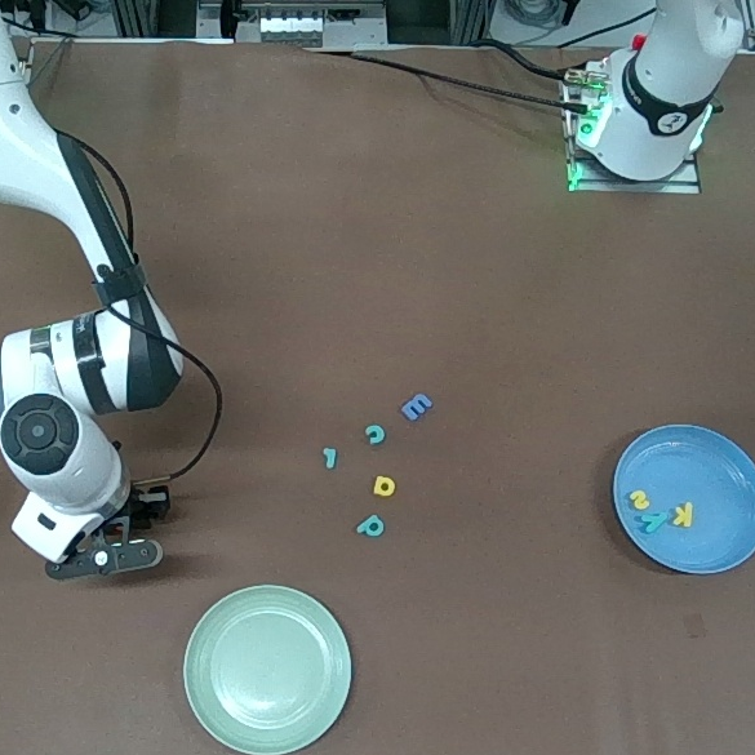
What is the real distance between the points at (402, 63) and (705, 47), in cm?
45.2
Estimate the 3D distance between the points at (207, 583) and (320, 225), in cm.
54.6
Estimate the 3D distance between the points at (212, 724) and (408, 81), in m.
0.993
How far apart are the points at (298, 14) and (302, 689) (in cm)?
187.1
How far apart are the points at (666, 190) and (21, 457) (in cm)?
104.2
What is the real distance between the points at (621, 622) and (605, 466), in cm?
20.6
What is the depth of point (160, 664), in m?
1.033
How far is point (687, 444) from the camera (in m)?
1.117
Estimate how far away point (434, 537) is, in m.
1.084
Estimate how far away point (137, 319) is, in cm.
78.5
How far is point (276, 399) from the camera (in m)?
1.150
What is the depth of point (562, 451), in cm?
112.5
